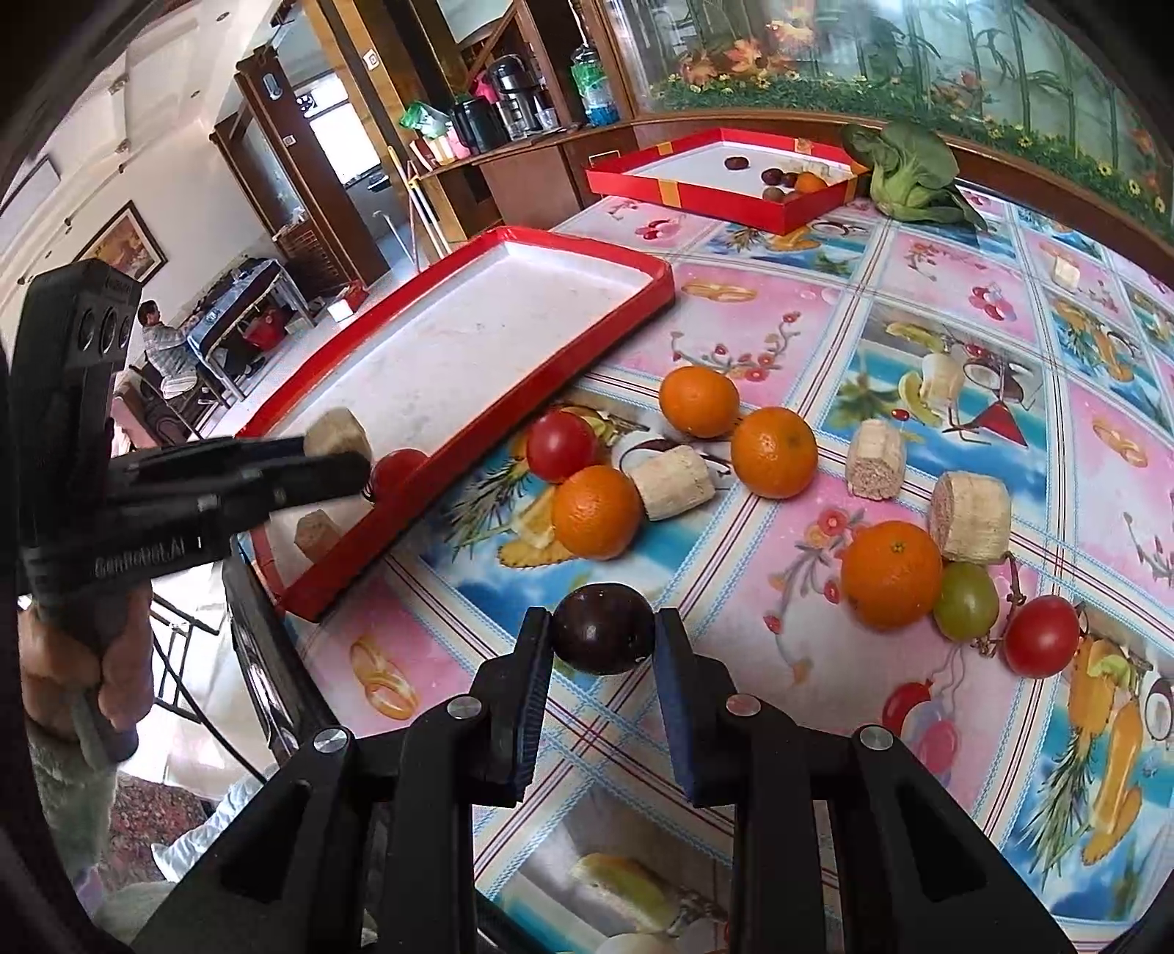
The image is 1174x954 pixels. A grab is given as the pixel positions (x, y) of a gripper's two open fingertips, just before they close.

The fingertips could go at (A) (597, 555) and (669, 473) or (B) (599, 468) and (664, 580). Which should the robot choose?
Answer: B

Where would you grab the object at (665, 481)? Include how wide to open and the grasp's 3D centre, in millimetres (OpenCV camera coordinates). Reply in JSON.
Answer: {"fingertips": [[540, 599], [655, 441]], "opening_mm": 84, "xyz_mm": [1, 4, 182]}

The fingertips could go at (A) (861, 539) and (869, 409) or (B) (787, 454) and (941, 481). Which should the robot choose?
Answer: A

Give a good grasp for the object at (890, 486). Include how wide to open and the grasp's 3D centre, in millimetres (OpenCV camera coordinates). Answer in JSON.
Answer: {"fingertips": [[858, 411], [892, 542]], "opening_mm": 68, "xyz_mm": [113, -15, 161]}

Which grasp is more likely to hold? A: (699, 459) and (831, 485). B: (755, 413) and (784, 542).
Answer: B

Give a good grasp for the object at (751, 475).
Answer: [[713, 441], [838, 500]]

